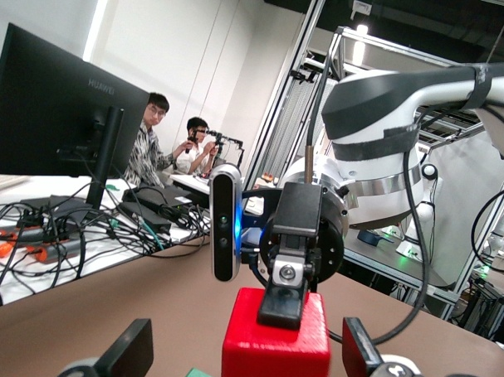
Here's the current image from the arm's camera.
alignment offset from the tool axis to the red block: 11mm right / 5mm down
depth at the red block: 139mm
